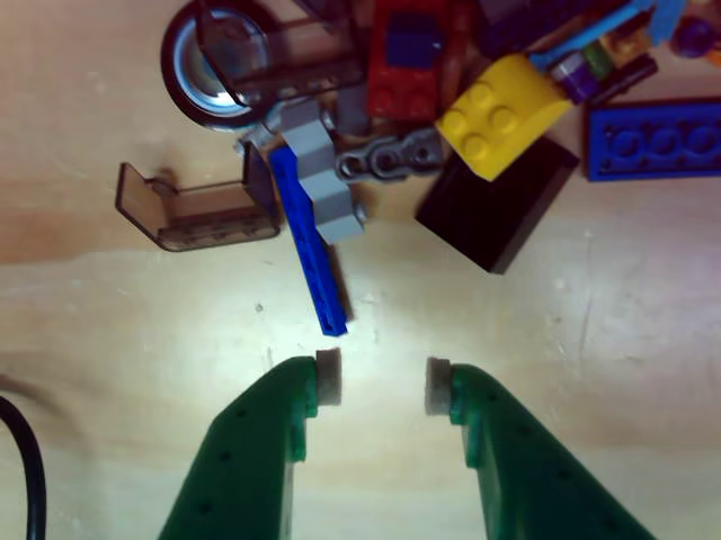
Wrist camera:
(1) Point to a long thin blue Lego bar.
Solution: (310, 253)
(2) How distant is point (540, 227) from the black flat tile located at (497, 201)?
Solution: 2.2 cm
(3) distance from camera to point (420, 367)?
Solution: 17.0 cm
